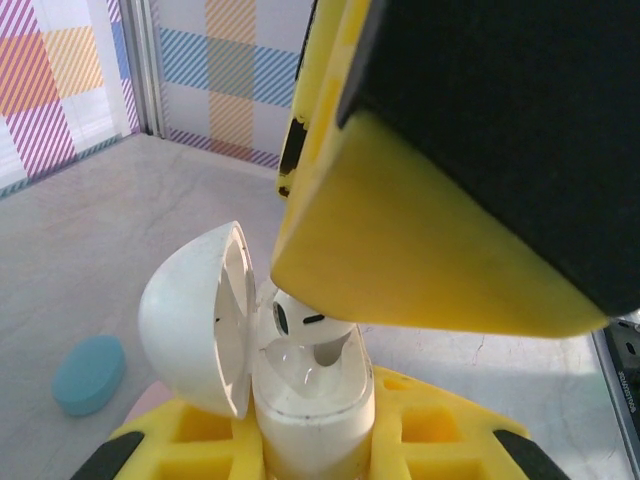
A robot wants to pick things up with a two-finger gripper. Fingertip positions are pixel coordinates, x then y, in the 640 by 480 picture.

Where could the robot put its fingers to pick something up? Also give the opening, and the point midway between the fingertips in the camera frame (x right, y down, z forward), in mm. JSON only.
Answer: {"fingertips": [[32, 390], [151, 373]], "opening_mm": 84, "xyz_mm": [-172, 110, 305]}

